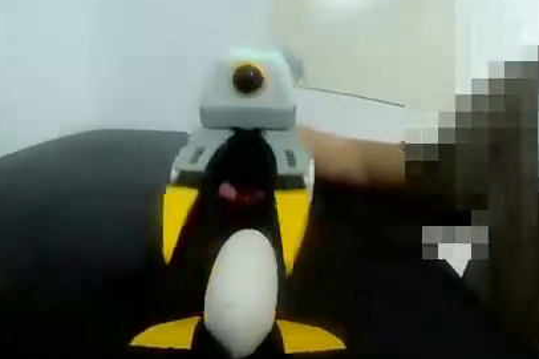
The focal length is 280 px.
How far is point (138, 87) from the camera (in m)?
0.734
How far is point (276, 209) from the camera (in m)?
0.148
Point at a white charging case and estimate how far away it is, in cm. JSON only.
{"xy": [239, 293], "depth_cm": 9.6}
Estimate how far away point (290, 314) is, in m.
0.135
